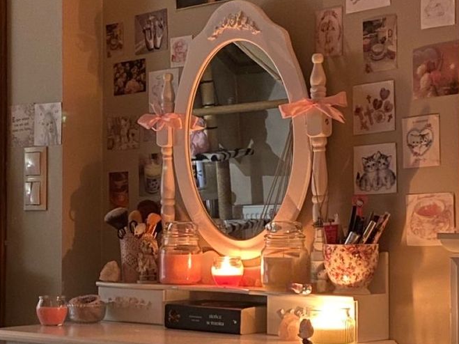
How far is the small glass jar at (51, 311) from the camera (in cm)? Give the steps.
Edge pixels: (35, 310), (68, 310)
True size across the line of sight ≈ 8.1 cm
Size in the image = 68 - 35 = 33 px
Focal length ≈ 950 px
Distance from the camera = focal length × true size / size in the image = 950 × 8.1 / 33 = 233.2 cm
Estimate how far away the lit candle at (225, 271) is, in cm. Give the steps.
Edge pixels: (211, 271), (243, 271)
True size across the line of sight ≈ 8.0 cm
Size in the image = 243 - 211 = 32 px
Distance from the camera = focal length × true size / size in the image = 950 × 8.0 / 32 = 237.5 cm
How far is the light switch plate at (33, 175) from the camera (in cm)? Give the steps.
Edge pixels: (35, 147), (35, 210)
True size across the line of sight ≈ 17.9 cm
Size in the image = 210 - 147 = 63 px
Distance from the camera = focal length × true size / size in the image = 950 × 17.9 / 63 = 269.9 cm
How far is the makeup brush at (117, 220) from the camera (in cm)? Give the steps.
Edge pixels: (104, 218), (128, 218)
True size across the line of sight ≈ 6.4 cm
Size in the image = 128 - 104 = 24 px
Distance from the camera = focal length × true size / size in the image = 950 × 6.4 / 24 = 253.3 cm
